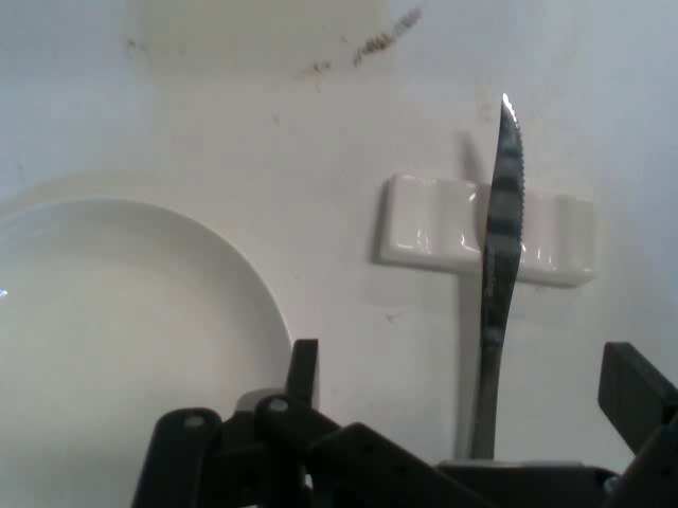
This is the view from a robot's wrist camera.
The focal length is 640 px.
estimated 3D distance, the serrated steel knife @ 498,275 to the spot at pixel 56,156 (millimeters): 216
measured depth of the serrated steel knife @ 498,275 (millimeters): 294
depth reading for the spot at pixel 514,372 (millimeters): 300
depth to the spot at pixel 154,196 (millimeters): 307
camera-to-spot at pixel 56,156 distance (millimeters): 309
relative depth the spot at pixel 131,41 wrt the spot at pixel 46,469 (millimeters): 45
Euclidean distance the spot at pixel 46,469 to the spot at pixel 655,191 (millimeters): 310
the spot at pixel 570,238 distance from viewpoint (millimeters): 297
